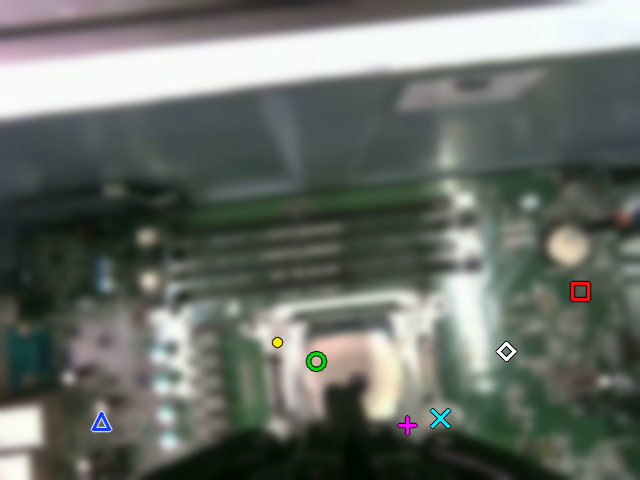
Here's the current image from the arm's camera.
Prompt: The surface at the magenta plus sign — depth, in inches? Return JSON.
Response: {"result_in": 7.6}

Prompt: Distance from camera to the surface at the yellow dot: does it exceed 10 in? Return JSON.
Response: {"result": false}

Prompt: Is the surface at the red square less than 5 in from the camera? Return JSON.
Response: {"result": false}

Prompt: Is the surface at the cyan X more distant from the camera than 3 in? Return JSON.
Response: {"result": true}

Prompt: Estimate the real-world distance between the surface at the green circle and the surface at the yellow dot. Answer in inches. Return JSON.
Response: {"result_in": 0.8}

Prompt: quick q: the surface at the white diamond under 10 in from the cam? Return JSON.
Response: {"result": true}

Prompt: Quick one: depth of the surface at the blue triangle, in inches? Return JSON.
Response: {"result_in": 7.9}

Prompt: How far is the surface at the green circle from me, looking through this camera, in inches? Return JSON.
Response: {"result_in": 7.6}

